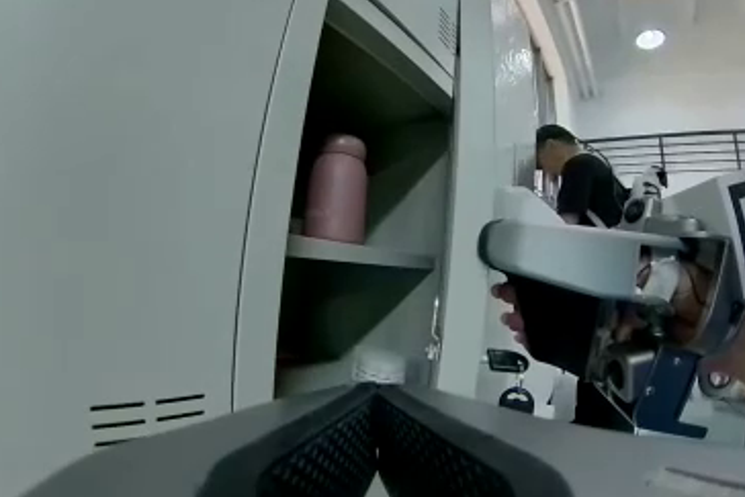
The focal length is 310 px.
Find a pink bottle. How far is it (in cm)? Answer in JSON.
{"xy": [340, 181], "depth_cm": 36.3}
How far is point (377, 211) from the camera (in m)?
0.548
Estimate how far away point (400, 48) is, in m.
0.305
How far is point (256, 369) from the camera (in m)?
0.190
